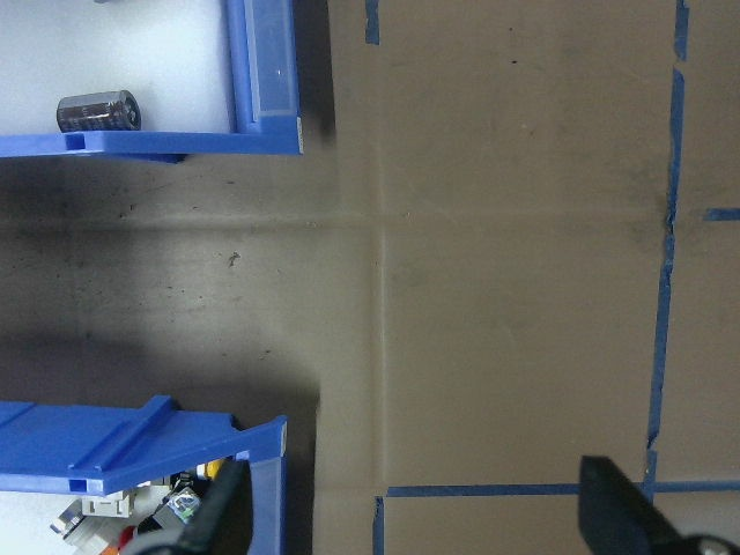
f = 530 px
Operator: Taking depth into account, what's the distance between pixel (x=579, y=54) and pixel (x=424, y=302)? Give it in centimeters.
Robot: roughly 22.6 centimeters
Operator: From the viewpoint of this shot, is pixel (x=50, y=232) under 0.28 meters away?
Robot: no
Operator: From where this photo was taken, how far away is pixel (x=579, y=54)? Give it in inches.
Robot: roughly 16.1 inches
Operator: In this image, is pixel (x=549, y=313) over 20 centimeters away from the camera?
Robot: yes
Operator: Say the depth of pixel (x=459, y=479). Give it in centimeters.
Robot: roughly 46.6 centimeters
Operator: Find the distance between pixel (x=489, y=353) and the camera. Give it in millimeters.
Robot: roughly 448 millimeters
